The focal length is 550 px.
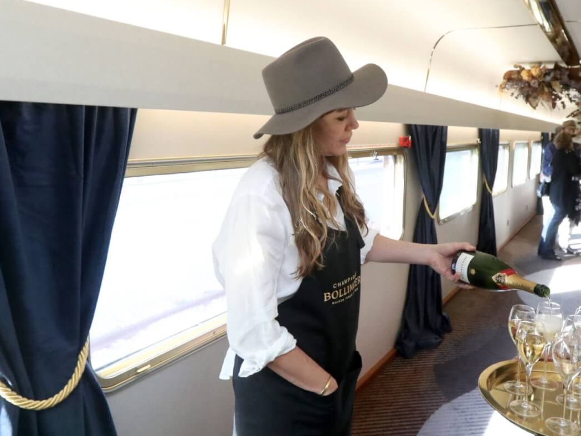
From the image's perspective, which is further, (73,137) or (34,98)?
(73,137)

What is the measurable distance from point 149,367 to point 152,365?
0.02 metres

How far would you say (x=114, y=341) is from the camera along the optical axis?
242 cm

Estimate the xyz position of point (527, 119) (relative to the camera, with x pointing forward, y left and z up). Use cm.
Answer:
(725, -323, 133)

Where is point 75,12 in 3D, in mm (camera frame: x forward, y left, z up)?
(1359, 507, 488)

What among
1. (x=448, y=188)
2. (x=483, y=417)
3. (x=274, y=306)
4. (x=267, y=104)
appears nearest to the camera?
(x=274, y=306)

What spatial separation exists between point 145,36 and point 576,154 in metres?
6.61

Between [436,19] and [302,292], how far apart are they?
7.67ft

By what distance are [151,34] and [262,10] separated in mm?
1020

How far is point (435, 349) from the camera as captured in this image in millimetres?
5240

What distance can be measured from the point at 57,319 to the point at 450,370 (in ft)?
12.5

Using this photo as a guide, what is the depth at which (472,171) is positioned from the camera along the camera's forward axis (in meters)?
7.12

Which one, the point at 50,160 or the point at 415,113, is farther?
the point at 415,113

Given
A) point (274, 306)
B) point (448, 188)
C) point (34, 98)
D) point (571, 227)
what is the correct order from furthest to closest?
point (571, 227), point (448, 188), point (274, 306), point (34, 98)

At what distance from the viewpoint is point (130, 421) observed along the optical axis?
236cm

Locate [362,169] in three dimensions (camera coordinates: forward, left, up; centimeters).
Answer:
(443, -59, 39)

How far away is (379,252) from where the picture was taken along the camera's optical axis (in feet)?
7.61

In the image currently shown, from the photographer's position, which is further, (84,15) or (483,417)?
(483,417)

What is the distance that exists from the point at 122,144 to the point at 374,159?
2.82 m

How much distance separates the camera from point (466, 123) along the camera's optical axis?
4492 millimetres

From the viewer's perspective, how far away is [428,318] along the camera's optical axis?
5.38 m

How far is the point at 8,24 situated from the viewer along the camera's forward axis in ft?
3.94

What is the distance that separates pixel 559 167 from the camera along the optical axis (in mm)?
7171
